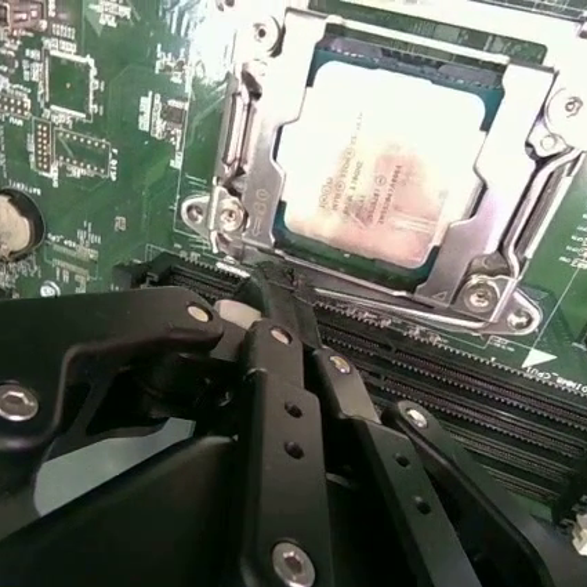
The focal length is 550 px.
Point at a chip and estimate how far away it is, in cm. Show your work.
Pixel: (376, 158)
Edges: (280, 138), (478, 190)
Apparent size = sqrt((478 - 280)^2 + (190 - 138)^2) = 205 px
Actual size: about 4.9 cm
Depth = focal length * actual size / apparent size = 550 * 4.9 / 205 = 13.1 cm
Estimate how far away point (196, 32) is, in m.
0.138
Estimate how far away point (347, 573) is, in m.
0.074
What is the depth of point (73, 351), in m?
0.083
